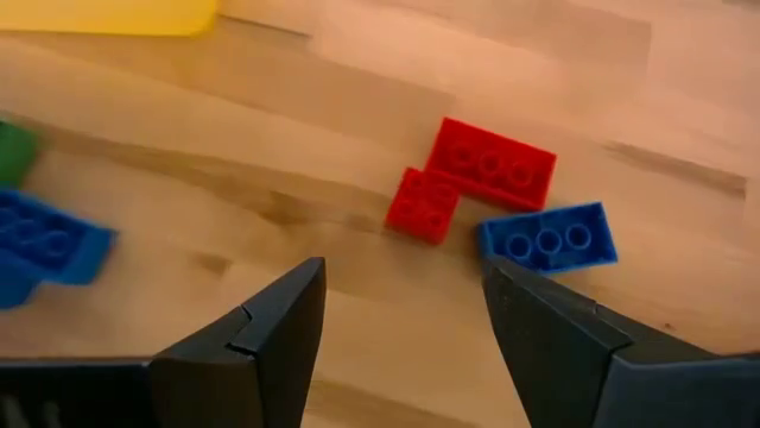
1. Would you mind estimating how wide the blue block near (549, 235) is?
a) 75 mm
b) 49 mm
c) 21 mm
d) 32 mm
d) 32 mm
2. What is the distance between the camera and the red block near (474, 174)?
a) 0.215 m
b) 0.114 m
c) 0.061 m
a) 0.215 m
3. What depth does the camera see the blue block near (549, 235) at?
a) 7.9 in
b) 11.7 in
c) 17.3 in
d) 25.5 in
a) 7.9 in
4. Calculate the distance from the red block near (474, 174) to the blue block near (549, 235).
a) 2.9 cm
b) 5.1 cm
b) 5.1 cm
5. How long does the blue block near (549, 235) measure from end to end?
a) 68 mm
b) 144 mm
a) 68 mm
